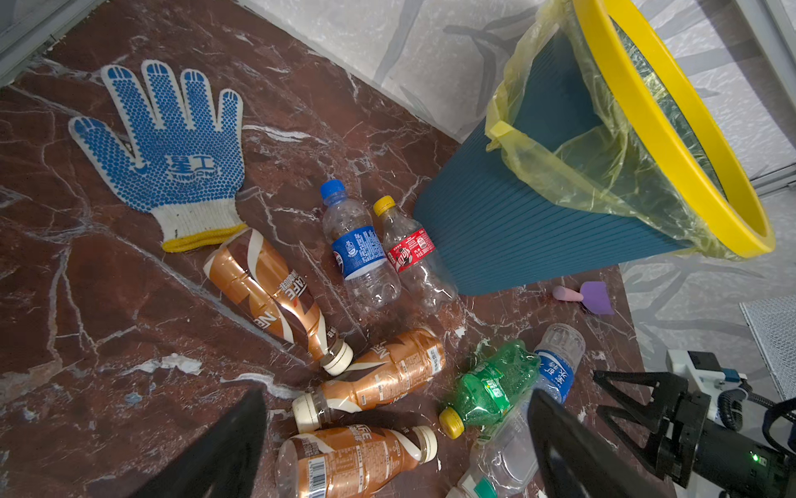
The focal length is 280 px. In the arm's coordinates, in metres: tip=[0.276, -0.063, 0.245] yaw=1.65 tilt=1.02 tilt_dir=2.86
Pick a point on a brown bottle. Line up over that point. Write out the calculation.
Brown bottle: pixel (247, 268)
Where the gripper would land: (275, 401)
Error right in the picture ~ -0.051 m
Error up in the picture ~ 0.099 m
Picture right, in the arm's axes = (cos(yaw), sin(yaw)) = (cos(1.65), sin(1.65)) = (-0.079, 0.997)
Picture up, in the arm's axes = (-sin(yaw), cos(yaw)) = (-0.997, -0.079)
Move = error right * picture right + error up * picture up = -0.051 * (-0.079, 0.997) + 0.099 * (-0.997, -0.079) = (-0.095, -0.059) m
Target = tip + move = (0.276, -0.063) + (-0.095, -0.059) = (0.181, -0.122) m
Length of the move = sqrt((-0.095)**2 + (-0.059)**2) = 0.112 m
Already lined up (within 0.02 m)? 0.112 >= 0.02, so no
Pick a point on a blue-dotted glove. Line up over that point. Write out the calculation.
Blue-dotted glove: pixel (178, 179)
Where the gripper would land: (275, 401)
Error right in the picture ~ -0.133 m
Error up in the picture ~ 0.198 m
Picture right, in the arm's axes = (cos(yaw), sin(yaw)) = (cos(1.65), sin(1.65)) = (-0.079, 0.997)
Picture up, in the arm's axes = (-sin(yaw), cos(yaw)) = (-0.997, -0.079)
Move = error right * picture right + error up * picture up = -0.133 * (-0.079, 0.997) + 0.198 * (-0.997, -0.079) = (-0.187, -0.148) m
Target = tip + move = (0.276, -0.063) + (-0.187, -0.148) = (0.089, -0.211) m
Length of the move = sqrt((-0.187)**2 + (-0.148)**2) = 0.238 m
Already lined up (within 0.02 m)? 0.238 >= 0.02, so no
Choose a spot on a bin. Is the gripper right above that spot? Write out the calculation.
Bin: pixel (510, 239)
Where the gripper would land: (275, 401)
Error right in the picture ~ 0.194 m
Error up in the picture ~ 0.147 m
Picture right, in the arm's axes = (cos(yaw), sin(yaw)) = (cos(1.65), sin(1.65)) = (-0.079, 0.997)
Picture up, in the arm's axes = (-sin(yaw), cos(yaw)) = (-0.997, -0.079)
Move = error right * picture right + error up * picture up = 0.194 * (-0.079, 0.997) + 0.147 * (-0.997, -0.079) = (-0.162, 0.182) m
Target = tip + move = (0.276, -0.063) + (-0.162, 0.182) = (0.114, 0.119) m
Length of the move = sqrt((-0.162)**2 + 0.182**2) = 0.244 m
Lined up (within 0.02 m)? 0.244 >= 0.02, so no
